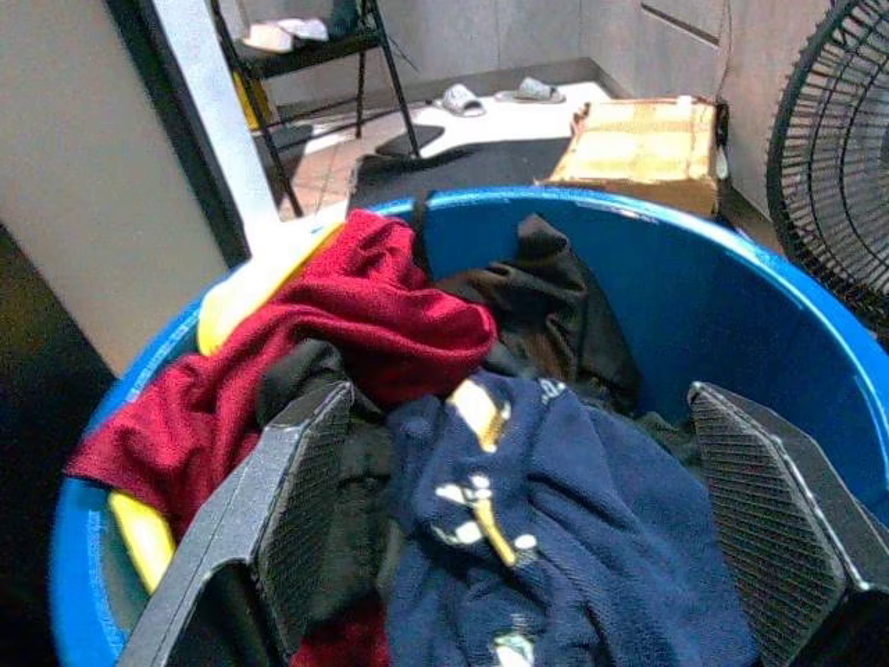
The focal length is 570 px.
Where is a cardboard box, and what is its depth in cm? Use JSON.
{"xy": [643, 149], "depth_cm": 108.0}
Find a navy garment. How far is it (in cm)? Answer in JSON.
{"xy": [621, 584], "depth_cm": 18.0}
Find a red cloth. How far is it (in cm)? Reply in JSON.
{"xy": [409, 339], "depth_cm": 24.8}
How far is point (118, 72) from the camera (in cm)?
79.0
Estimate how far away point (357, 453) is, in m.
0.23
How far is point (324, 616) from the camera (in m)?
0.21
